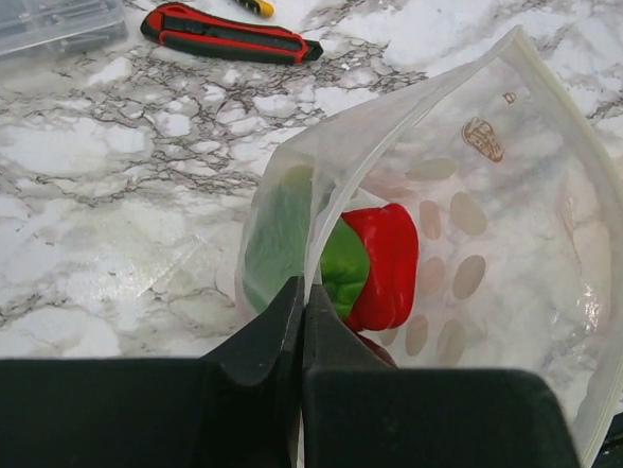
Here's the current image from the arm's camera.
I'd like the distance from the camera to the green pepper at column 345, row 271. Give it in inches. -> Estimated at 9 in.
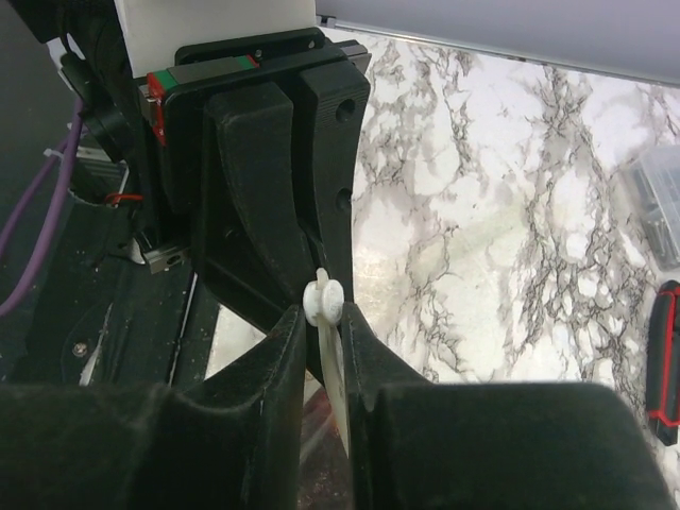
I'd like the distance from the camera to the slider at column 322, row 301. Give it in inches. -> Estimated at 6 in.
